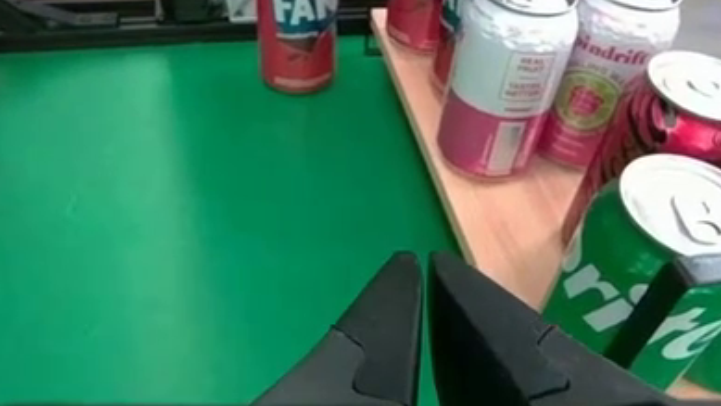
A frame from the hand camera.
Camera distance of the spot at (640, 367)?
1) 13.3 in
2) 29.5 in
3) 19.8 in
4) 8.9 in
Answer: 4)
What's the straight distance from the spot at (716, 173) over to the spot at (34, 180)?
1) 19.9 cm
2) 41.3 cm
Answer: 2)
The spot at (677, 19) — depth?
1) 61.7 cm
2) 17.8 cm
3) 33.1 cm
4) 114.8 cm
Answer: 3)
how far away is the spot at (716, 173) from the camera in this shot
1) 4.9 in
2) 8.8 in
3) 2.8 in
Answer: 2)
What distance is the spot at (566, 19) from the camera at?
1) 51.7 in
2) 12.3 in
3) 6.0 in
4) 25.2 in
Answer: 2)
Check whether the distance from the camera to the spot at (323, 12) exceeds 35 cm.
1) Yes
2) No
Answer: 1)
